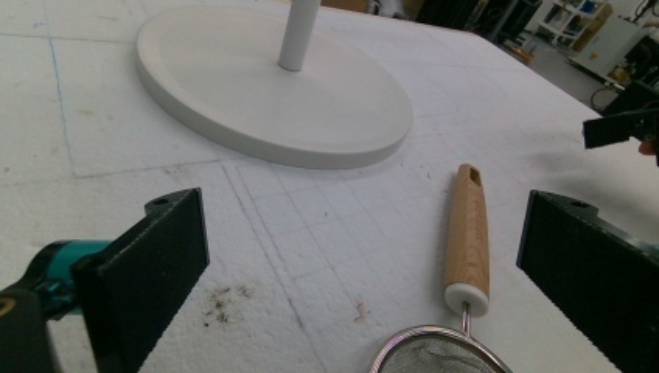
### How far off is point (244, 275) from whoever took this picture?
The depth is 14.0 centimetres.

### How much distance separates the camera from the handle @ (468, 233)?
About 17.7 centimetres from the camera.

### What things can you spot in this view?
I can see a mesh strainer with a wooden handle, a round white base with a pole, dark gripper fingers, and a cluttered room in the background.

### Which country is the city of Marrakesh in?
Marrakesh is in Morocco.

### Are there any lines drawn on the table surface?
Yes, there are faint lines drawn on the white surface.

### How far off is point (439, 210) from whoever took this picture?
That's 21.4 centimetres.

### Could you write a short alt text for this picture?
A gripper's view of a marked white tabletop holding a small kitchen tool and the round base of a white stand.

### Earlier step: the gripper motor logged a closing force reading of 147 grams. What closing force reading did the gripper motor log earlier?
147 grams

